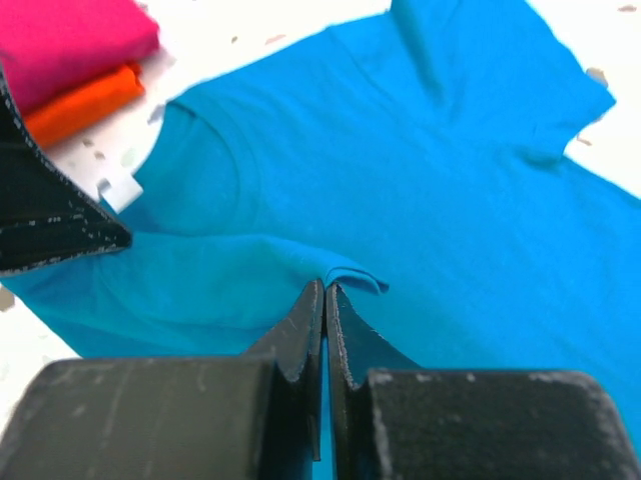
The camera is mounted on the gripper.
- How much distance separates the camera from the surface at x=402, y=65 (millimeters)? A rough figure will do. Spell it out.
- three hundred nine millimetres
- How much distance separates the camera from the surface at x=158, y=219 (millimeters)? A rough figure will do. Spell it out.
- two hundred eighty-seven millimetres
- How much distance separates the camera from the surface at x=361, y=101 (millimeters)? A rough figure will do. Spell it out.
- three hundred two millimetres
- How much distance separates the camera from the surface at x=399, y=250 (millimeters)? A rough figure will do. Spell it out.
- two hundred sixty-seven millimetres
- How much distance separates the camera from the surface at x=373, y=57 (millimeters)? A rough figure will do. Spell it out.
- three hundred thirteen millimetres
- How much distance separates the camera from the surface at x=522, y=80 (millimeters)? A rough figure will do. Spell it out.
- two hundred ninety-seven millimetres
